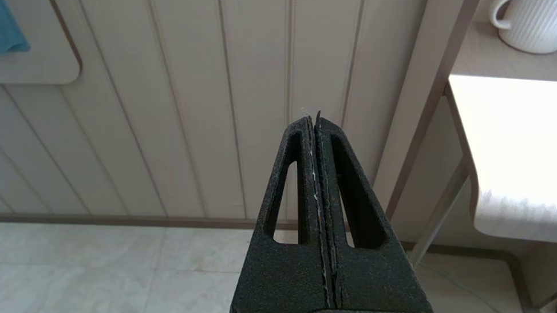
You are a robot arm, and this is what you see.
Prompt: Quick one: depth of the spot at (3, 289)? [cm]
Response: 107.6 centimeters

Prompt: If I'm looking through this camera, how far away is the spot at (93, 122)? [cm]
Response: 85.7 centimeters

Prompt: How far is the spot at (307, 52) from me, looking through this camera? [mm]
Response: 697 millimeters

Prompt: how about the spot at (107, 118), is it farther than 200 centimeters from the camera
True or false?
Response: false

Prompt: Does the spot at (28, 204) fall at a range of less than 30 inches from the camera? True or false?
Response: false

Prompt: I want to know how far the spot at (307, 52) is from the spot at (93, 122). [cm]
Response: 51.6 centimeters

